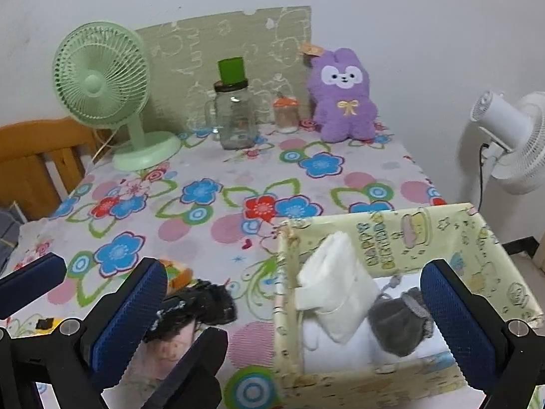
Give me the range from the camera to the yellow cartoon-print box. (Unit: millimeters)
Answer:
283
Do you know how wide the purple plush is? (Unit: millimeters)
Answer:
118
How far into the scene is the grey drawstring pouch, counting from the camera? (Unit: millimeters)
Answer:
230
